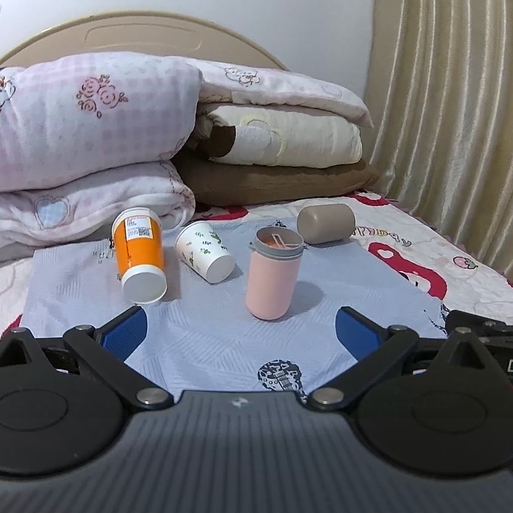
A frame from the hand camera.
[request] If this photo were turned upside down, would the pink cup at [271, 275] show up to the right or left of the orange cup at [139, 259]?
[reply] left
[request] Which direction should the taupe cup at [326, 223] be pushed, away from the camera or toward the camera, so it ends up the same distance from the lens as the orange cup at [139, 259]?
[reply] toward the camera
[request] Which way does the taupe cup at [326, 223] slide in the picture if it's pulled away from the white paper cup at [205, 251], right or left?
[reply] right
